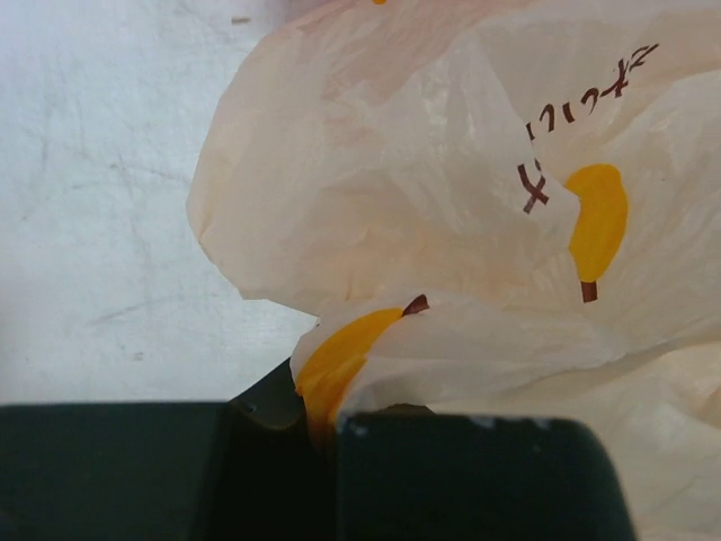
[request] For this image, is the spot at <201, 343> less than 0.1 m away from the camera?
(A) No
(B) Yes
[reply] A
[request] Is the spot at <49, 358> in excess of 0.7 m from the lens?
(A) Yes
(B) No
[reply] B
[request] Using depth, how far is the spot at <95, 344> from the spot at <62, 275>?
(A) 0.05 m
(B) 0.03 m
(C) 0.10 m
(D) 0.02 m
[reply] A
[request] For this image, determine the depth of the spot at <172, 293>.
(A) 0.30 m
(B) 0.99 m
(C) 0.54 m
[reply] A
